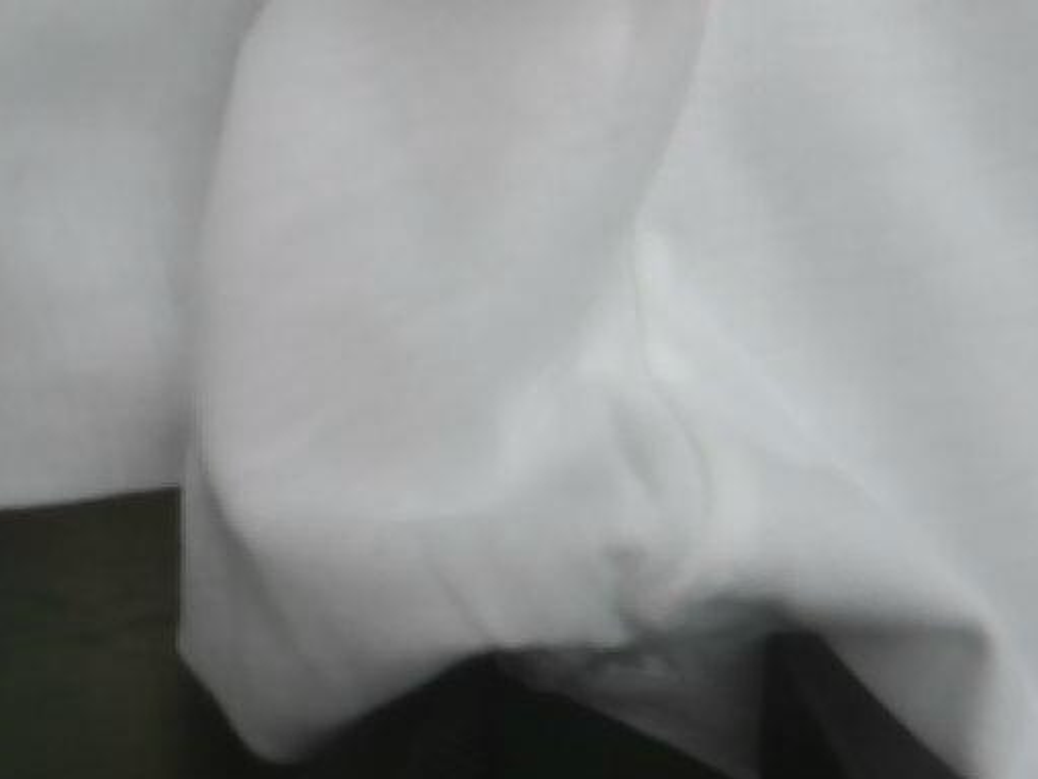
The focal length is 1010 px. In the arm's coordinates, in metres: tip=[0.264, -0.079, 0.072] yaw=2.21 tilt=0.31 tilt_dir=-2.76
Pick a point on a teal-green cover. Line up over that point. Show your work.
Teal-green cover: at (66, 675)
Going straight down, the gripper lands at: (641, 706)
Offset right in the picture ≈ -0.063 m
Offset up in the picture ≈ 0.007 m
Picture right, in the arm's axes = (cos(yaw), sin(yaw)) = (cos(2.21), sin(2.21)) = (-0.597, 0.803)
Picture up, in the arm's axes = (-sin(yaw), cos(yaw)) = (-0.803, -0.597)
Move = offset right × picture right + offset up × picture up = -0.063 × (-0.597, 0.803) + 0.007 × (-0.803, -0.597) = (0.032, -0.055) m
New position = tip + move = (0.264, -0.079) + (0.032, -0.055) = (0.296, -0.134) m
Distance to move = √(0.032² + (-0.055)²) = 0.064 m
Lined up already (within 0.02 m)? 0.064 ≥ 0.02, so no
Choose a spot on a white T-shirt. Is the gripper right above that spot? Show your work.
White T-shirt: at (491, 411)
Going straight down, the gripper lands at: (641, 706)
Offset right in the picture ≈ -0.017 m
Offset up in the picture ≈ 0.035 m
Picture right, in the arm's axes = (cos(yaw), sin(yaw)) = (cos(2.21), sin(2.21)) = (-0.597, 0.803)
Picture up, in the arm's axes = (-sin(yaw), cos(yaw)) = (-0.803, -0.597)
Move = offset right × picture right + offset up × picture up = -0.017 × (-0.597, 0.803) + 0.035 × (-0.803, -0.597) = (-0.018, -0.035) m
New position = tip + move = (0.264, -0.079) + (-0.018, -0.035) = (0.246, -0.114) m
Distance to move = √((-0.018)² + (-0.035)²) = 0.039 m
Lined up (within 0.02 m)? 0.039 ≥ 0.02, so no
